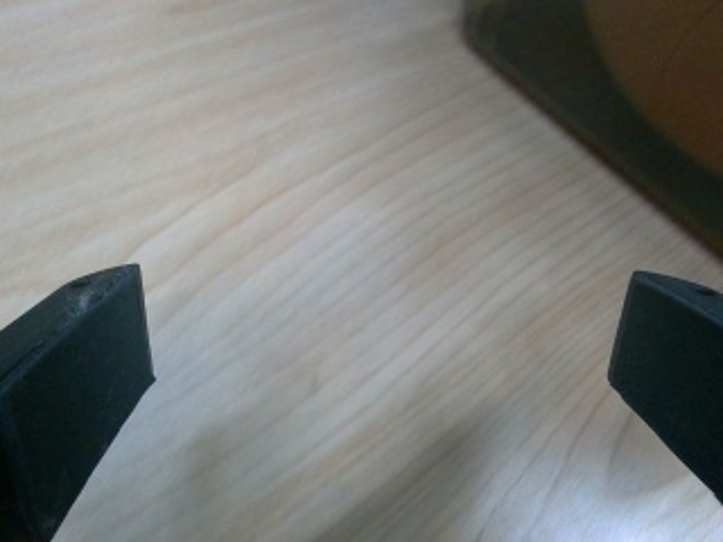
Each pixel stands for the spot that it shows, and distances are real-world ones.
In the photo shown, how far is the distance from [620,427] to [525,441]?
2.6 centimetres

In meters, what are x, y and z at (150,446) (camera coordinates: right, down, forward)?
(-0.051, 0.042, 0.114)

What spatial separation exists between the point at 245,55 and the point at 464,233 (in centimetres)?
11.1

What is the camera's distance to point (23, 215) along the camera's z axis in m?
0.14

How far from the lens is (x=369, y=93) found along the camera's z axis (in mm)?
184

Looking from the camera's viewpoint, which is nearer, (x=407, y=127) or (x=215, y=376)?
(x=215, y=376)

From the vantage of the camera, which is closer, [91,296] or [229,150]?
[91,296]

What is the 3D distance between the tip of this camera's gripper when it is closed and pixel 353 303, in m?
0.03

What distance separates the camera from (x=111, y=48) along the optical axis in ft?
0.60

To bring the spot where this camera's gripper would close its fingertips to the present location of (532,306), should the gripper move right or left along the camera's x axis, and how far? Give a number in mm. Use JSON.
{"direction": "right", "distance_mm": 46}

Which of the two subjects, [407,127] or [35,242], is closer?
[35,242]

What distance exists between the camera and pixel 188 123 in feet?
0.55

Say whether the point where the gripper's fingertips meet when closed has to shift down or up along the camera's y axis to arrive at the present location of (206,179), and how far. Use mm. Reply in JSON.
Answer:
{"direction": "up", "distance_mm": 37}

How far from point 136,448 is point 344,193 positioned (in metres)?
0.09

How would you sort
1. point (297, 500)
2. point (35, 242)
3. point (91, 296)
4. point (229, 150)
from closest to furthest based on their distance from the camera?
point (91, 296) → point (297, 500) → point (35, 242) → point (229, 150)

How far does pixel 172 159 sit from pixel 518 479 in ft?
0.45

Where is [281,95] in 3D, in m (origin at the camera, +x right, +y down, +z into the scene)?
(-0.030, -0.064, 0.179)

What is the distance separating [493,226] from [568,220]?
0.086 ft

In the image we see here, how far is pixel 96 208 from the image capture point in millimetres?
145

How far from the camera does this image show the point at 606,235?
0.530 feet

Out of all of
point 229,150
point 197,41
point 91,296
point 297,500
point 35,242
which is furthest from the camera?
point 197,41

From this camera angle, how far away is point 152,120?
0.546ft

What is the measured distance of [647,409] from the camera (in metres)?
0.09

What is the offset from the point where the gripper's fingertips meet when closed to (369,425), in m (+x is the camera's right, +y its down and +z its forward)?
(-0.001, 0.031, 0.009)

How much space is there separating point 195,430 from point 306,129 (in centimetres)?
10.6

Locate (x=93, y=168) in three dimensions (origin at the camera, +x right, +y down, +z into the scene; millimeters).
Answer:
(-87, -33, 153)

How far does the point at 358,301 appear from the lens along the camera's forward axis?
0.14 m
